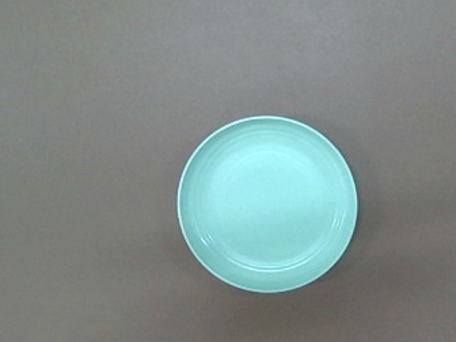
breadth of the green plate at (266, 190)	19.7 cm
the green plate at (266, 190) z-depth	59.5 cm
